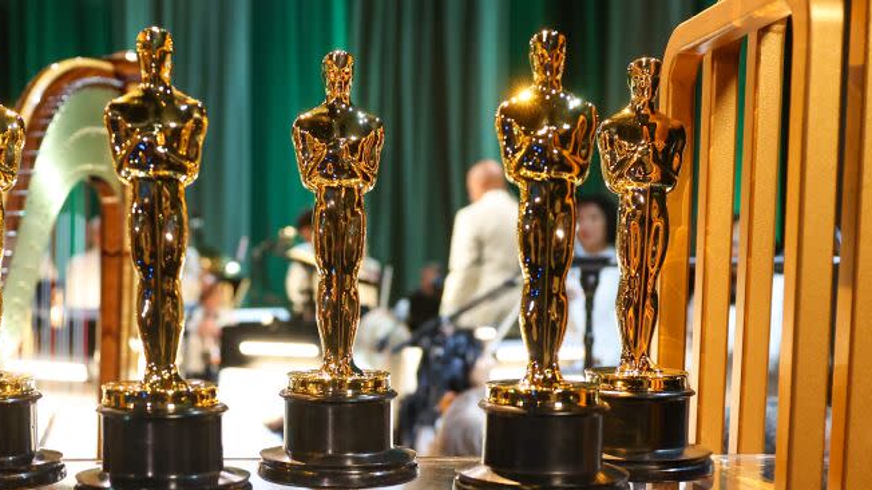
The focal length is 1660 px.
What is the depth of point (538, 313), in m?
1.25
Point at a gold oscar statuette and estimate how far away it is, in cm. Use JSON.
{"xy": [158, 232], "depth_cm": 122.4}
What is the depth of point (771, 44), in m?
1.37
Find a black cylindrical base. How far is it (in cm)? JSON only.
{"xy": [162, 463], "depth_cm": 121.6}
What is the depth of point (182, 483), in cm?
121.0
